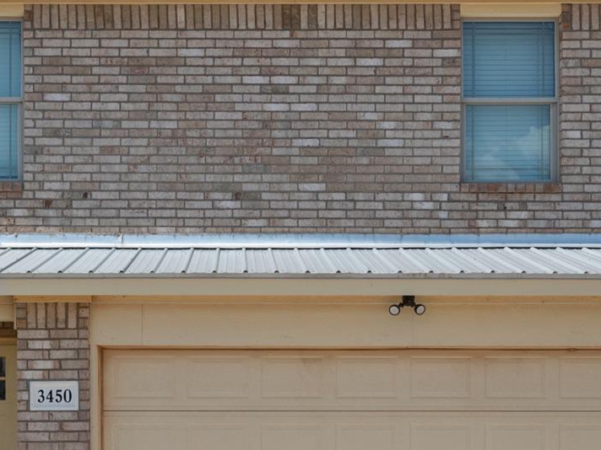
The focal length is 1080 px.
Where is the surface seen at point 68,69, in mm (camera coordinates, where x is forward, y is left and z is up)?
(10138, 2182, 1466)

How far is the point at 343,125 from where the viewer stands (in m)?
10.2

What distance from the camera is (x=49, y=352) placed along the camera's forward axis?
887 centimetres

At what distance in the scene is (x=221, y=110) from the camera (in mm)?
10175

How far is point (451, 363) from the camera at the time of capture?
30.6 feet

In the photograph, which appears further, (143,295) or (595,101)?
(595,101)

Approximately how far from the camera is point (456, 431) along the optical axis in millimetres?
9281

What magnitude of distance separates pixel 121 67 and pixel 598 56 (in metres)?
4.50

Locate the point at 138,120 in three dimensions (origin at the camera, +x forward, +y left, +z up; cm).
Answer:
(1011, 152, 98)

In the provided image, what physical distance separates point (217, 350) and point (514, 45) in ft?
13.7

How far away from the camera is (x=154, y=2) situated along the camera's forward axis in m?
10.2

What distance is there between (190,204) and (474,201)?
105 inches

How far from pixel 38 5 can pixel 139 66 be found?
1.12m

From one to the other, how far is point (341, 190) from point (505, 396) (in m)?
2.41

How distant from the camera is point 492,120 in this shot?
1053 cm

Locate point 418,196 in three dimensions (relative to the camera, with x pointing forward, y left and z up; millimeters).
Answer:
(10205, -1098, 263)

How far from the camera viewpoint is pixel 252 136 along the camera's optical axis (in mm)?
10151

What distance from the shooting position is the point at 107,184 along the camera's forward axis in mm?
10039

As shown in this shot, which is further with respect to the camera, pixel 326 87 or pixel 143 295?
pixel 326 87

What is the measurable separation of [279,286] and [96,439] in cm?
204
